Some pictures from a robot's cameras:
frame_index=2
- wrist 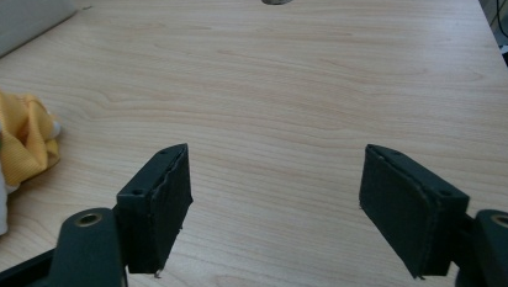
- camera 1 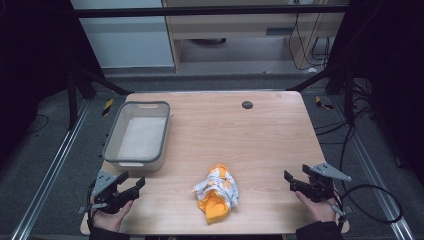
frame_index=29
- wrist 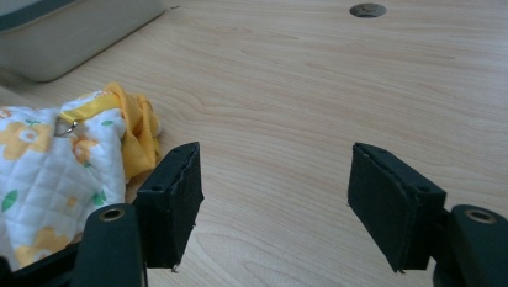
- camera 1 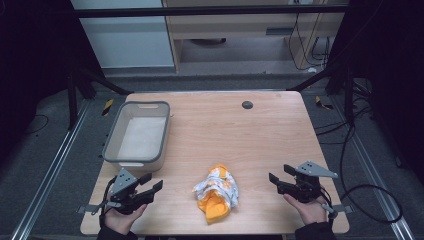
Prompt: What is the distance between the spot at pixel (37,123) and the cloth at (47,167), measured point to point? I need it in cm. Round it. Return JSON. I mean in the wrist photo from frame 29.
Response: {"result_cm": 3}

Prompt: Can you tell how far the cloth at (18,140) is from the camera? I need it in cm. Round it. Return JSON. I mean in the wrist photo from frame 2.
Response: {"result_cm": 19}

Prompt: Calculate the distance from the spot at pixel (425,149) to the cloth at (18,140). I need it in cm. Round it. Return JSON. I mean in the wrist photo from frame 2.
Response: {"result_cm": 29}

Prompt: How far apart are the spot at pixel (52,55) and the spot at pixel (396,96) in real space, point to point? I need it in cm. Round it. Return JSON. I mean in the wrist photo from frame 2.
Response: {"result_cm": 41}

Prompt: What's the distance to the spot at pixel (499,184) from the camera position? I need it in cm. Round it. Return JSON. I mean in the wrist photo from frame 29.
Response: {"result_cm": 18}

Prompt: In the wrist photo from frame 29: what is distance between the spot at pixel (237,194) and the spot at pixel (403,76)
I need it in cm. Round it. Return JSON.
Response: {"result_cm": 21}

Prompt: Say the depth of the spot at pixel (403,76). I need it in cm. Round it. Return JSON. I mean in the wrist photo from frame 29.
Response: {"result_cm": 27}

